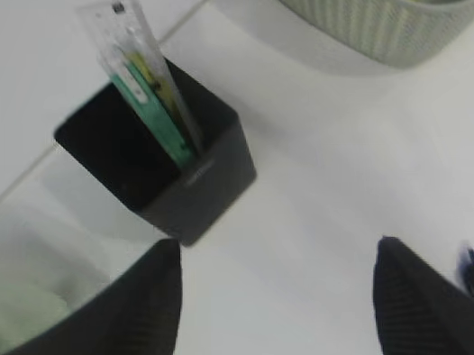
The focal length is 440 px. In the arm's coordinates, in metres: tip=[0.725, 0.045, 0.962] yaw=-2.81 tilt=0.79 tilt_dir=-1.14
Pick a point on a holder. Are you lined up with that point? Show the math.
Holder: pixel (103, 135)
Going straight down, the gripper lands at: (301, 318)
Error right in the picture ≈ -0.110 m
Error up in the picture ≈ 0.093 m
Picture right, in the arm's axes = (cos(yaw), sin(yaw)) = (cos(-2.81), sin(-2.81)) = (-0.946, -0.326)
Picture up, in the arm's axes = (-sin(yaw), cos(yaw)) = (0.326, -0.946)
Move = error right × picture right + error up × picture up = -0.110 × (-0.946, -0.326) + 0.093 × (0.326, -0.946) = (0.134, -0.052) m
New position = tip + move = (0.725, 0.045) + (0.134, -0.052) = (0.859, -0.007) m
Length of the move = √(0.134² + (-0.052)²) = 0.144 m
Lined up (within 0.02 m)? 0.144 ≥ 0.02, so no
